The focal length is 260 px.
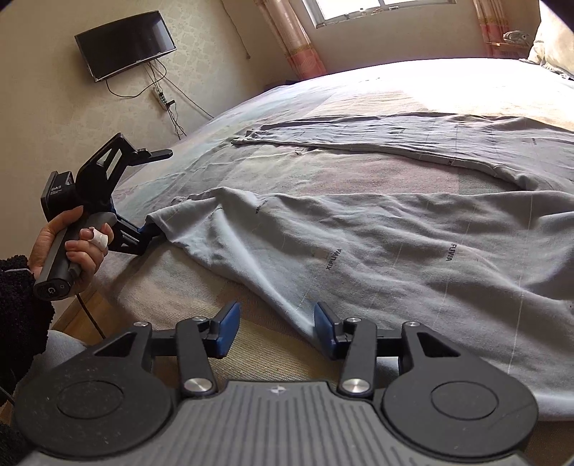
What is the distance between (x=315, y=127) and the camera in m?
0.473

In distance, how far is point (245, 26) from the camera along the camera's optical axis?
2.042 meters

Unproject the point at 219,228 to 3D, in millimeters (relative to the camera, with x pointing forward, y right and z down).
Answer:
(300, -67, -20)

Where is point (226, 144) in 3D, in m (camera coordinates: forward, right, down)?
(0.643, -0.131, -0.259)

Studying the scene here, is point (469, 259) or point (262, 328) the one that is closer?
point (469, 259)

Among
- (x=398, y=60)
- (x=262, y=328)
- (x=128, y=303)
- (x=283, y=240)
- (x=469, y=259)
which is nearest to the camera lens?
(x=469, y=259)

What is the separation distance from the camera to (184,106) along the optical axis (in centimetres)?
182.8

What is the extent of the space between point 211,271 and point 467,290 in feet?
0.717

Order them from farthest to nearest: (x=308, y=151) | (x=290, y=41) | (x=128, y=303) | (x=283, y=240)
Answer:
(x=290, y=41), (x=308, y=151), (x=128, y=303), (x=283, y=240)

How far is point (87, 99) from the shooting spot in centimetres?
121.7

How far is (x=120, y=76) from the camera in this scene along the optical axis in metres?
1.353

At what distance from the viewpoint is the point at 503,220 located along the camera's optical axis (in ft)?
0.479

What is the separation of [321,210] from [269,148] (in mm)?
278

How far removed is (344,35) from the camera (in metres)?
1.894

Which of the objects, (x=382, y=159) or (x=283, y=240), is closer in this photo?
(x=283, y=240)

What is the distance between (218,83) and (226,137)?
1.770 meters

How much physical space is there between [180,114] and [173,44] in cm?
61.5

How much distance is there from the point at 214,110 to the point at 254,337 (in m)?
2.318

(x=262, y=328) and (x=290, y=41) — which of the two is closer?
(x=262, y=328)

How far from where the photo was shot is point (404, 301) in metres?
0.146

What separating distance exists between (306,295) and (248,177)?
0.882 ft

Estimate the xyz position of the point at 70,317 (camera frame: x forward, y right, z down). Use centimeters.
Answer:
(133.9, -137.6, 47.1)

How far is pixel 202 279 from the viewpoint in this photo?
0.252 m
